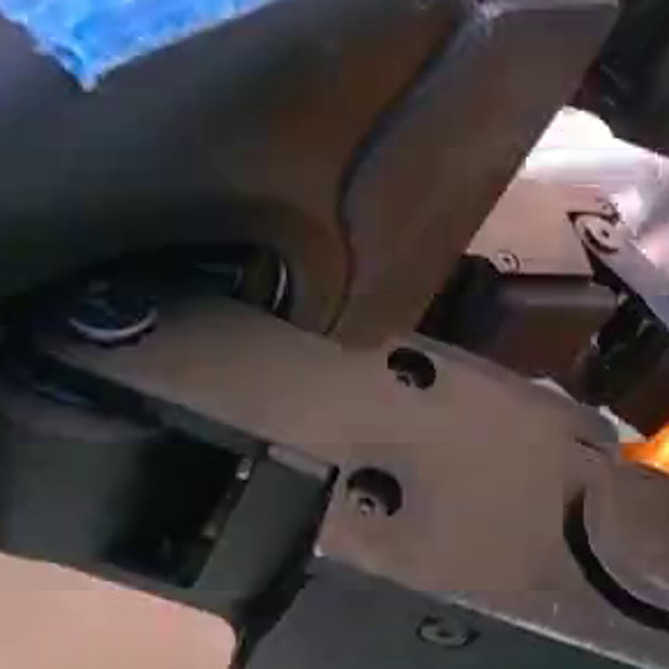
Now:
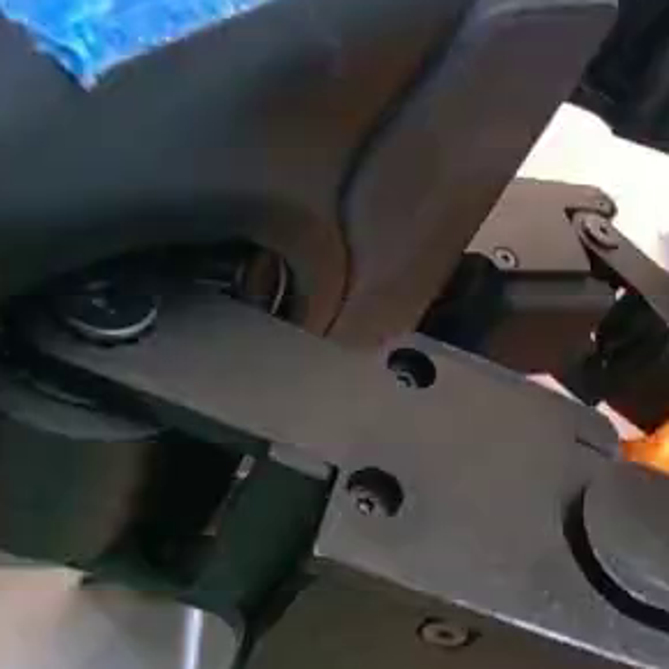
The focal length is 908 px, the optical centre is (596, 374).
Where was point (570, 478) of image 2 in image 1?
on the gripper
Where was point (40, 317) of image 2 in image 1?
on the gripper
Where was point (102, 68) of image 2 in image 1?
on the gripper
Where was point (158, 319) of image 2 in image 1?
on the gripper
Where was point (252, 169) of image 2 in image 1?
on the gripper
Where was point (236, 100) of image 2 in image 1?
on the gripper
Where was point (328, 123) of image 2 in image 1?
on the gripper
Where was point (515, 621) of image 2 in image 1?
moved
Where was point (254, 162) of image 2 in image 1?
on the gripper
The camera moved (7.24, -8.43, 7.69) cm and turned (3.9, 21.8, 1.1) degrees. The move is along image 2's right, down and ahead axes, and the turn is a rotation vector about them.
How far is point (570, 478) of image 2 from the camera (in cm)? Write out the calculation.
In image 1: it moves with the camera, so can't triangulate
Depth ≈ 7.5 cm
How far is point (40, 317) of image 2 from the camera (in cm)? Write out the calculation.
In image 1: it moves with the camera, so can't triangulate
Depth ≈ 5.7 cm
